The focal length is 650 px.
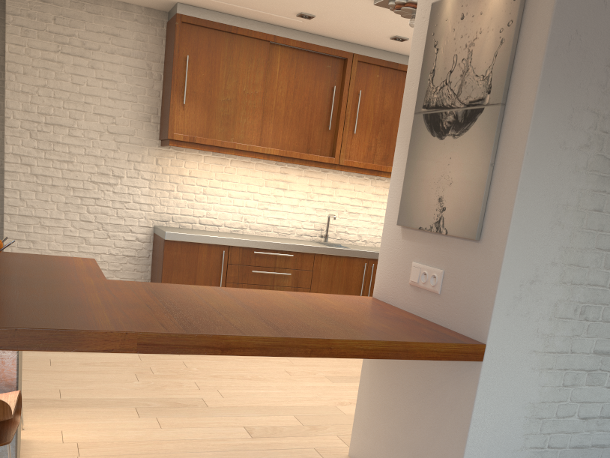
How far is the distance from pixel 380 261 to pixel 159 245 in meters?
3.22

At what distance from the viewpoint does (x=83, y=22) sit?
20.1 feet

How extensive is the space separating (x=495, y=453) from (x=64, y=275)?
206cm

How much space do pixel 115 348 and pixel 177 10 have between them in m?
4.54

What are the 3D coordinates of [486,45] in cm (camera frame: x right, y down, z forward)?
(73, -72, 281)

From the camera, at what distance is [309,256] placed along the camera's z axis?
6.47 m

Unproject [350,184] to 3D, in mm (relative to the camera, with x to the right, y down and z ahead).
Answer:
(484, -464, 7223)

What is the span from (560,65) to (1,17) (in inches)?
253

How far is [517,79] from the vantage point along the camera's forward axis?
2.64 m

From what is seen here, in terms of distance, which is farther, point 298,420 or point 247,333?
point 298,420

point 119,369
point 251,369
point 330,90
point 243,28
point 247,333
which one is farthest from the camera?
point 330,90

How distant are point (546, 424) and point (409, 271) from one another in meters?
0.95

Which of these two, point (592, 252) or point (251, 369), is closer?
point (592, 252)

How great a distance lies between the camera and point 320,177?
7088 millimetres

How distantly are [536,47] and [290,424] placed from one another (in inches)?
97.9

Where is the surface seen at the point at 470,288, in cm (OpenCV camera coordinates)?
(69, 25, 272)

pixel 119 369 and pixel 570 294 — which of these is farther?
pixel 119 369

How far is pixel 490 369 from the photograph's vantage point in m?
2.60

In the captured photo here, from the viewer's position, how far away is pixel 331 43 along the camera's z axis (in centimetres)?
654

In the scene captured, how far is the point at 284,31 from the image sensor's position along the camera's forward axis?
6361 millimetres

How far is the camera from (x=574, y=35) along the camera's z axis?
256 cm

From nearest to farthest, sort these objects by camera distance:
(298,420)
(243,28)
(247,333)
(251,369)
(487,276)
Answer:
(247,333), (487,276), (298,420), (251,369), (243,28)

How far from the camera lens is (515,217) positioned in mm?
2560
